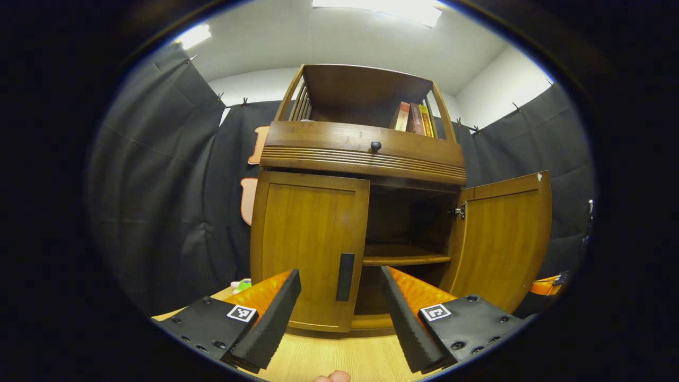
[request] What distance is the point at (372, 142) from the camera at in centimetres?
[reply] around 39.4 centimetres
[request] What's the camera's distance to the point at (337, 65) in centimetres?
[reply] around 54.3 centimetres
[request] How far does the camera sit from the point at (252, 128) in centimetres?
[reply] around 96.3 centimetres
